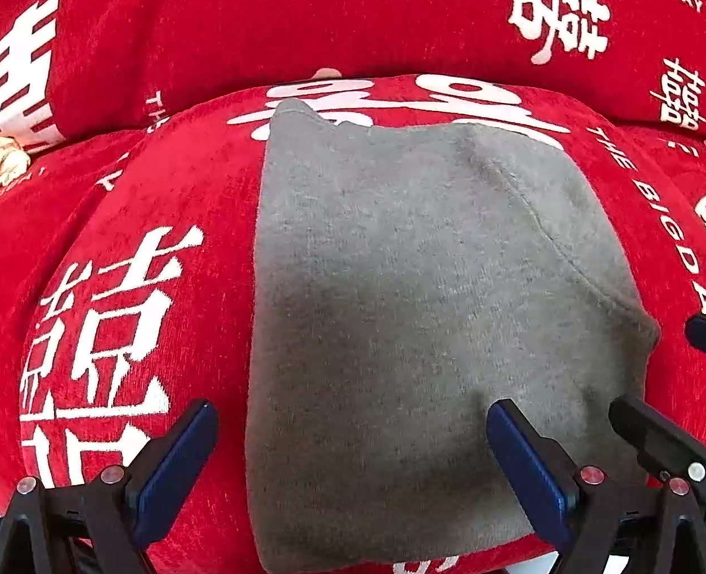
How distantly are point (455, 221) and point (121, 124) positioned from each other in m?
0.535

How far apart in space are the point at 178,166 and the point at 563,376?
350mm

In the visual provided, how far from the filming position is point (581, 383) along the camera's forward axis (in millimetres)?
124

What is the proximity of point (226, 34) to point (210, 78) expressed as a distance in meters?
0.070

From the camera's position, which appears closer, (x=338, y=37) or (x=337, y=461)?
(x=337, y=461)

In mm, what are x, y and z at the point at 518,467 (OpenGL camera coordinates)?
(48, -51, -81)

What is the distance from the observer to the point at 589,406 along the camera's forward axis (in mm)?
119

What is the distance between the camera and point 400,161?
0.209 meters

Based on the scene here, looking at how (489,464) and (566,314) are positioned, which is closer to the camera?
(489,464)

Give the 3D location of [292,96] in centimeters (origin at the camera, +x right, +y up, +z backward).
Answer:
(-7.6, 24.1, -38.7)

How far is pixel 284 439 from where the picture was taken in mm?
119

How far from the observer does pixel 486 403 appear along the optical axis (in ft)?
0.402

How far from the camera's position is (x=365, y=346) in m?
0.134

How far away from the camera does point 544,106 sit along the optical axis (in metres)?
0.383

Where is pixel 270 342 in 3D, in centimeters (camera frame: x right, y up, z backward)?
(-3.3, -2.2, -13.6)

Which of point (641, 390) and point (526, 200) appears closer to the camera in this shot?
point (641, 390)

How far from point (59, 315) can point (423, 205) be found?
0.284 metres

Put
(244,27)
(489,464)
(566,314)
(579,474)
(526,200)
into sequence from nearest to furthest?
(579,474), (489,464), (566,314), (526,200), (244,27)

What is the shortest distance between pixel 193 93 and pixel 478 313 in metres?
0.474

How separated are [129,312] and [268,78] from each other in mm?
365

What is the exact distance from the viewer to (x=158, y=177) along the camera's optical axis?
0.291 metres

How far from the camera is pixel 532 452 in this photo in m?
0.077

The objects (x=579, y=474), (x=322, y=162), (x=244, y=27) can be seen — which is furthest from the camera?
(x=244, y=27)
